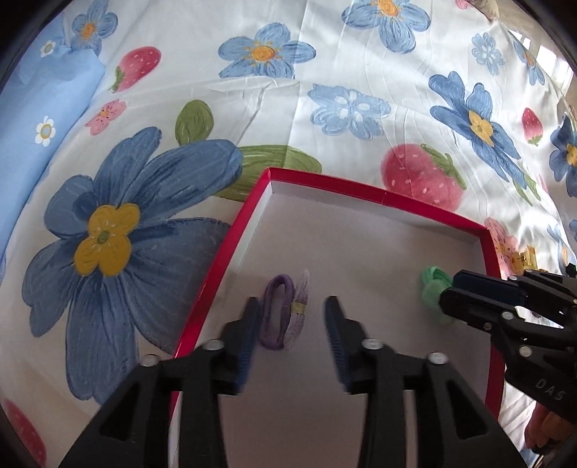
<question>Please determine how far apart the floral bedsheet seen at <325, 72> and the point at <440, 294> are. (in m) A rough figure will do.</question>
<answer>0.32m.</answer>
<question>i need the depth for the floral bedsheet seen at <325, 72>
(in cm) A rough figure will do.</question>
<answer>25cm.</answer>
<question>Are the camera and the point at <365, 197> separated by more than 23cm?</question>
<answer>No.</answer>
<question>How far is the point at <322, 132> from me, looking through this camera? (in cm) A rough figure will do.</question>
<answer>23cm.</answer>
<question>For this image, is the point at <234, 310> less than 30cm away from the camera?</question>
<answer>Yes.</answer>
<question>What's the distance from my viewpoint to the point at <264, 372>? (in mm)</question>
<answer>118mm.</answer>
